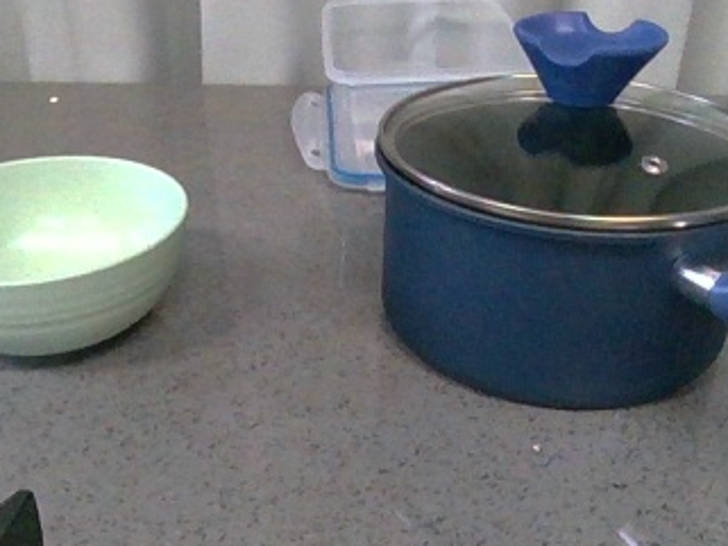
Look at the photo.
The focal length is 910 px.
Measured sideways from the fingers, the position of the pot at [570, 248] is 8.2 centimetres right.
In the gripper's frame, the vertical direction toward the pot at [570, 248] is down.
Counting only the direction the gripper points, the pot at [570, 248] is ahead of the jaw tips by 22.1 centimetres.
